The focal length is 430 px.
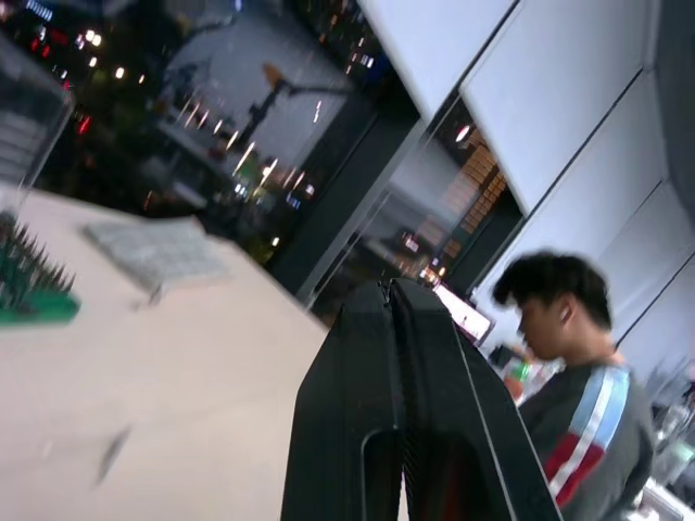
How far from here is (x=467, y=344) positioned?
0.071m

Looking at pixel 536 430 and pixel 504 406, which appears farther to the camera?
pixel 536 430

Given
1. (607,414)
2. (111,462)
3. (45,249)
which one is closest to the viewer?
(111,462)

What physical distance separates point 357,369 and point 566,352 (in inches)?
36.36

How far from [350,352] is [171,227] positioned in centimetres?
61.6

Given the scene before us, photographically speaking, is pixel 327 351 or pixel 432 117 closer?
pixel 327 351

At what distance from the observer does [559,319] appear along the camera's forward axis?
2.834 feet

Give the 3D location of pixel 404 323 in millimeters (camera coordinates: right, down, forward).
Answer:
(9, 10, 74)

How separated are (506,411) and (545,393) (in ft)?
2.901

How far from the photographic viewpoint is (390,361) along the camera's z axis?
68mm

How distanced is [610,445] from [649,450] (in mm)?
90

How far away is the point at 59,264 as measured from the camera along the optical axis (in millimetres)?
431

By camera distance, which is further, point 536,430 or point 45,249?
point 536,430

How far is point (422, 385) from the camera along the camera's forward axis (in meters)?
0.062

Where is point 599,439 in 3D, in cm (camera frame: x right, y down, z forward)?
(43.8, 30.7, 74.9)

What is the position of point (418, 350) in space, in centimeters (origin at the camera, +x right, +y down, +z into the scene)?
(1.1, 1.3, 6.8)

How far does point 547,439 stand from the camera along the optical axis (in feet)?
2.527

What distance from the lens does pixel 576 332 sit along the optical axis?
857 mm

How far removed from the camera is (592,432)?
753 mm

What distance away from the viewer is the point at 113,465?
26.5 cm

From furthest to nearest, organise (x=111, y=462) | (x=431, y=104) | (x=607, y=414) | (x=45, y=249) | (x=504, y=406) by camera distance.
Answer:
(x=431, y=104), (x=607, y=414), (x=45, y=249), (x=111, y=462), (x=504, y=406)

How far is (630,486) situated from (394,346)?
94.2cm

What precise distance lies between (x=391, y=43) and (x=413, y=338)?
1250 millimetres
